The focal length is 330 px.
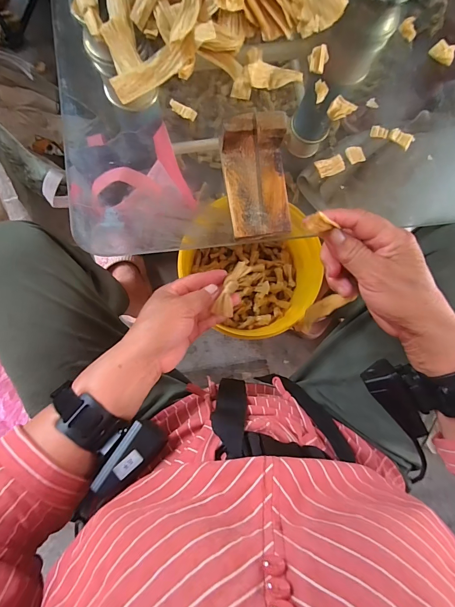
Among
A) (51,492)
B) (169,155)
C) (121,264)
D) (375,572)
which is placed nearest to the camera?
(375,572)

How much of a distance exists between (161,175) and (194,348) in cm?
40.8

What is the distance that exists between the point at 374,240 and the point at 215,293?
6.58 inches

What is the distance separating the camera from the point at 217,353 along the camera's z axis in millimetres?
810

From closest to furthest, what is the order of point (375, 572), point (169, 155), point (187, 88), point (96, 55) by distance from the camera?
point (375, 572) < point (96, 55) < point (169, 155) < point (187, 88)

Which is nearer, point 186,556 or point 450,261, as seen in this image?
point 186,556

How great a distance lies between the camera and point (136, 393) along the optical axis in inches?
12.49

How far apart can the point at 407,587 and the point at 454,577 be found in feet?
0.120

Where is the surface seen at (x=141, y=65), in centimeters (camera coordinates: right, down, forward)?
(-9.2, -25.6, 35.9)

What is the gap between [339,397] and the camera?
0.410 m

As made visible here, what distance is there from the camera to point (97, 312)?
38.0 cm

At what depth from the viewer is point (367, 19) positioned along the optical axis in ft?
1.464

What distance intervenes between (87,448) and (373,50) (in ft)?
2.003

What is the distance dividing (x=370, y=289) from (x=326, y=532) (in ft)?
0.568

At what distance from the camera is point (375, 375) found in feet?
1.002

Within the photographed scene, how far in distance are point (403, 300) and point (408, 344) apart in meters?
0.047

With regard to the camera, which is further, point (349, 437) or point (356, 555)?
point (349, 437)

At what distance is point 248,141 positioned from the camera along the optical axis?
33.5cm

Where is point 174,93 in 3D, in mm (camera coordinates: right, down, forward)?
(-132, -524, 835)

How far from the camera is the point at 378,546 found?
0.589 ft

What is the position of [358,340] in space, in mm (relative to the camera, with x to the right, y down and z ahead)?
(161, 45, 410)

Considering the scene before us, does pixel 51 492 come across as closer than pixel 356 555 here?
No

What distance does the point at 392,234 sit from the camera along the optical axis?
0.874ft
